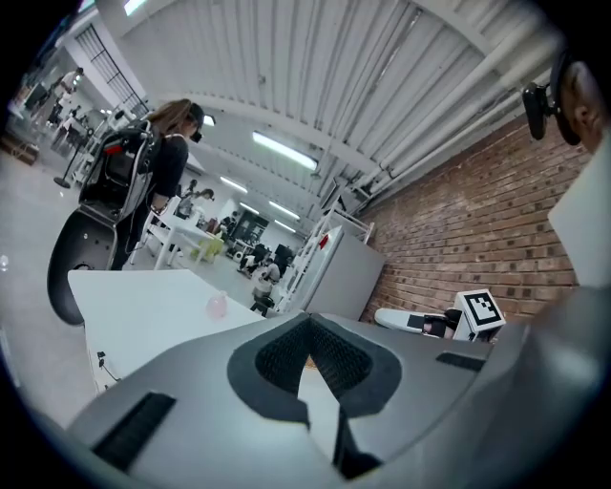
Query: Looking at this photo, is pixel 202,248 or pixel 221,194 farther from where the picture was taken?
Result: Farther: pixel 221,194
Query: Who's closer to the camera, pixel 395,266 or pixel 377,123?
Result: Pixel 395,266 is nearer.
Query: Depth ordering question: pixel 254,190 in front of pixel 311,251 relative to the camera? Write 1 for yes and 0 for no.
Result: 0
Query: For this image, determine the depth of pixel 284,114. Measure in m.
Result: I'd say 1.82 metres.
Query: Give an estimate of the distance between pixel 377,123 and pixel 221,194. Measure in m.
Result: Just about 4.71 metres.
